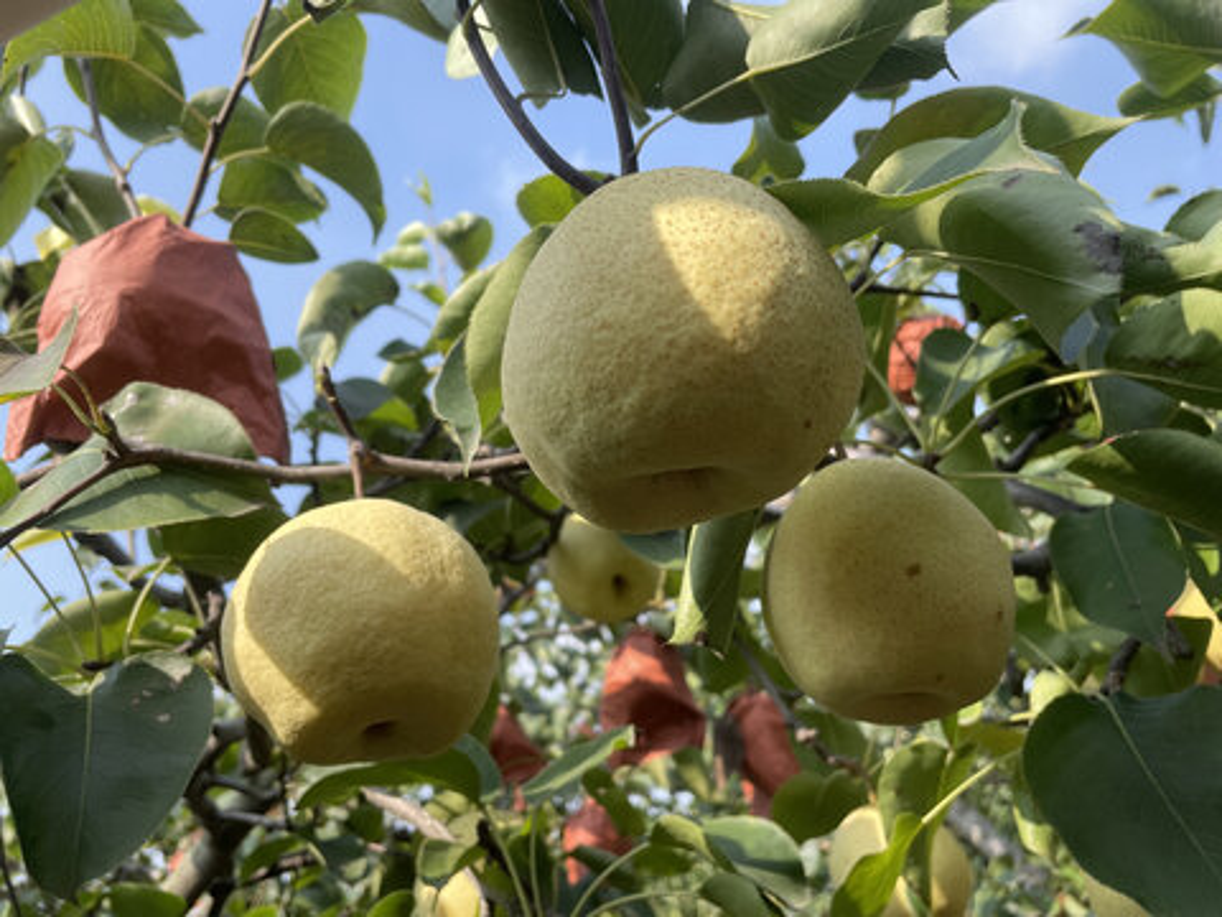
The width of the unripe green fruit @ (x=887, y=594) is 84 mm.
Of the unripe green fruit @ (x=887, y=594) and the yellow pear @ (x=678, y=352), the camera is farther from the unripe green fruit.
The vector from the green leaf @ (x=986, y=115) to the unripe green fruit @ (x=887, y=594) has a length of 167 mm.
The green leaf @ (x=986, y=115) appears at a camera distance of 602 mm.
